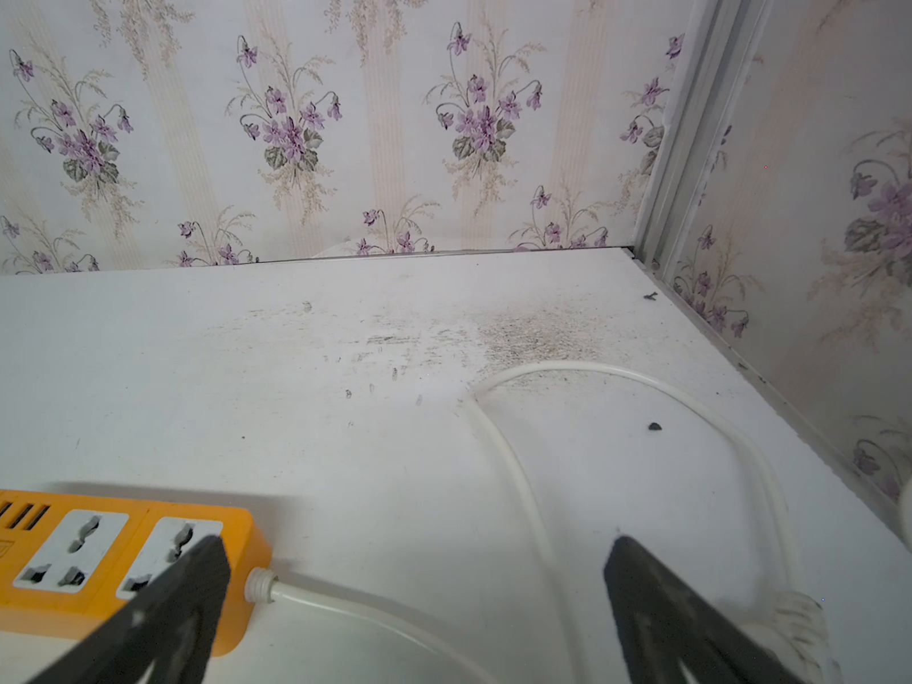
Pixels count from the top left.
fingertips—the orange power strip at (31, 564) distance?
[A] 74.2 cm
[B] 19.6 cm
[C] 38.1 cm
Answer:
B
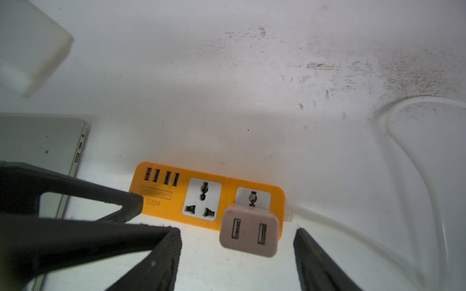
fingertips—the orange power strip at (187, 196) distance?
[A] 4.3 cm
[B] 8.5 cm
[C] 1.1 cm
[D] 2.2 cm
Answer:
B
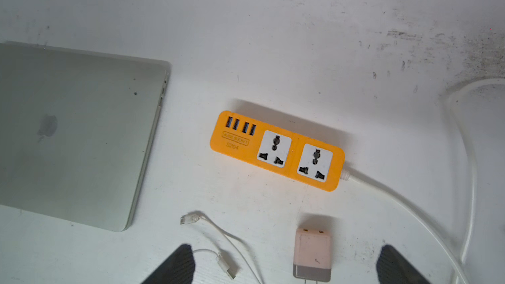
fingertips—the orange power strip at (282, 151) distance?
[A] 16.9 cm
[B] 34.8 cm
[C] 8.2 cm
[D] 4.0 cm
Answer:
A
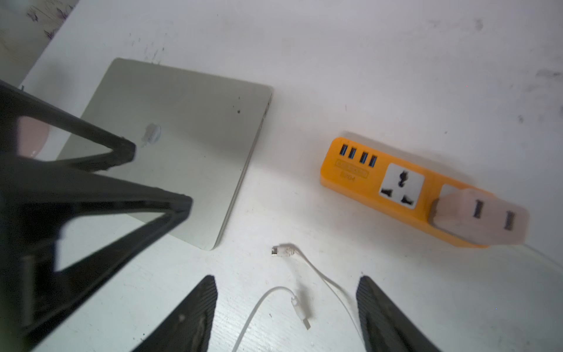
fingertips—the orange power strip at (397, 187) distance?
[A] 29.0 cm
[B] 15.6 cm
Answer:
B
